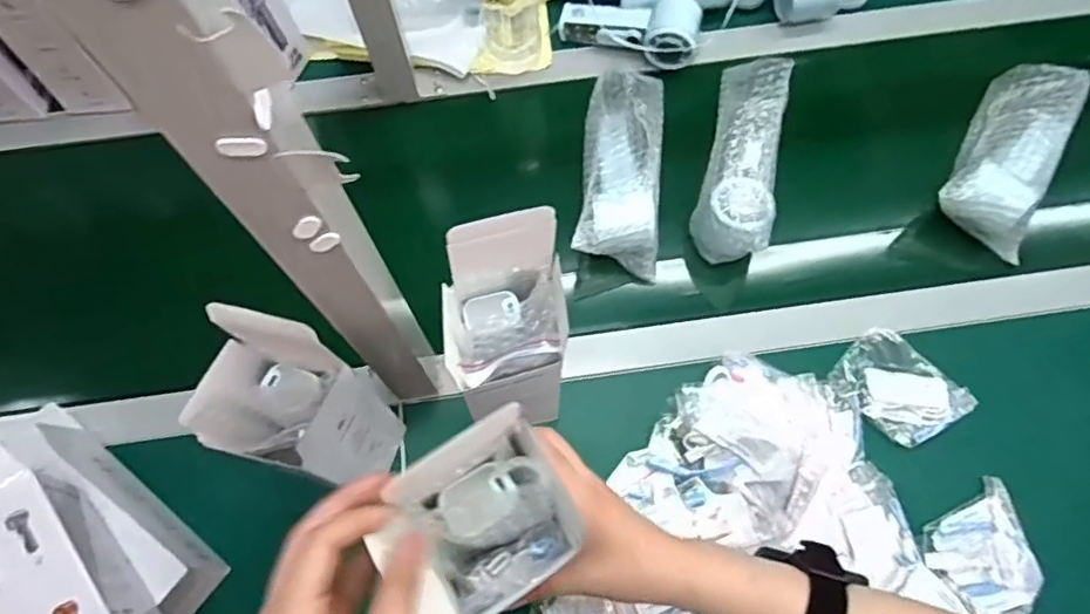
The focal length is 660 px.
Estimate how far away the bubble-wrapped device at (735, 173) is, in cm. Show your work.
Edge pixels: (751, 61), (726, 263)
Actual size ≈ 19.9 cm
Size in pixels = √((751 - 726)² + (263 - 61)²) = 204 px
Depth = focal length × actual size / size in pixels = 660 × 19.9 / 204 = 64.4 cm
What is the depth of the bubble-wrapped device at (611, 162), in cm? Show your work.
Edge pixels: (637, 71), (616, 262)
Actual size ≈ 19.0 cm
Size in pixels = √((637 - 616)² + (262 - 71)²) = 192 px
Depth = focal length × actual size / size in pixels = 660 × 19.0 / 192 = 65.3 cm
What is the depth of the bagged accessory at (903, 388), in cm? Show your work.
Edge pixels: (847, 349), (947, 428)
Actual size ≈ 11.5 cm
Size in pixels = √((947 - 847)² + (428 - 349)²) = 127 px
Depth = focal length × actual size / size in pixels = 660 × 11.5 / 127 = 59.8 cm
